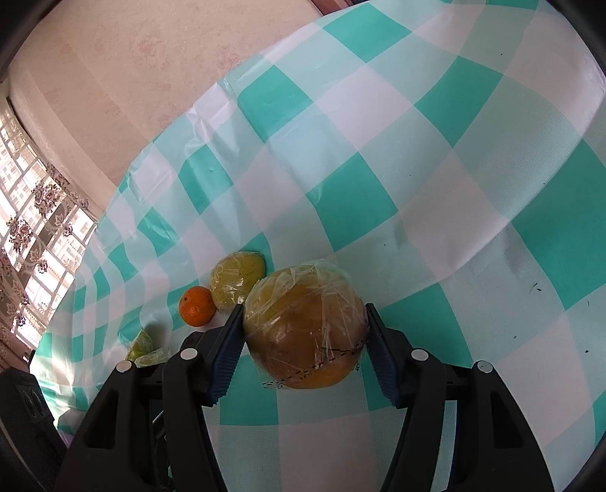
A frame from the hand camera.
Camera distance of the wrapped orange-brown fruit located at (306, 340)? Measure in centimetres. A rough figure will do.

That's 9 centimetres.

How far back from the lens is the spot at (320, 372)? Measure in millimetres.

That's 86 millimetres.

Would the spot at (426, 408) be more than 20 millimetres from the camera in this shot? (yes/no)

yes

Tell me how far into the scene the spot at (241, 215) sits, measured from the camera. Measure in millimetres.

Close to 224 millimetres.

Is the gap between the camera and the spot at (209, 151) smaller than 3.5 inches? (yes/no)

no

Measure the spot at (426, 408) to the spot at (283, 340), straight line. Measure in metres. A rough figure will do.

Approximately 0.06 metres.

